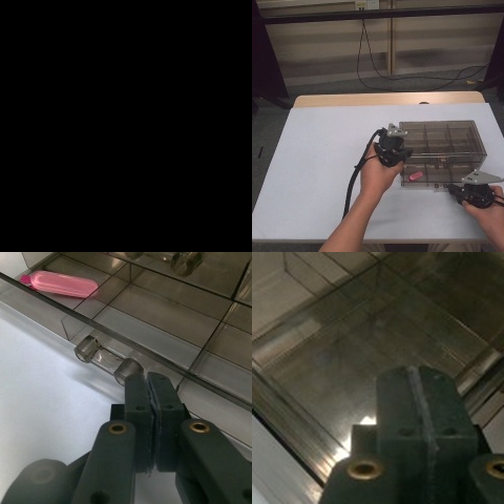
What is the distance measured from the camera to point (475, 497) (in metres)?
0.07

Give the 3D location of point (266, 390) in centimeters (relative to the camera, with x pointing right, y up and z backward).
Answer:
(-3.1, -0.3, -11.7)

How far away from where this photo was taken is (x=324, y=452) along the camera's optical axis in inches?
4.23

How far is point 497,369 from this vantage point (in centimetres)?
12.8

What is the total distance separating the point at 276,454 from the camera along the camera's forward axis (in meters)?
0.12

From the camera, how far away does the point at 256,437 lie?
12.8 cm

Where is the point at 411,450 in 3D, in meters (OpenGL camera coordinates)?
(0.006, -0.014, -0.079)

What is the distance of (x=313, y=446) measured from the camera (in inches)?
4.28

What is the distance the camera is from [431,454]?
7.8 centimetres

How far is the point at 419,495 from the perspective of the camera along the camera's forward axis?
80 millimetres

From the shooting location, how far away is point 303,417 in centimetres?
11.4
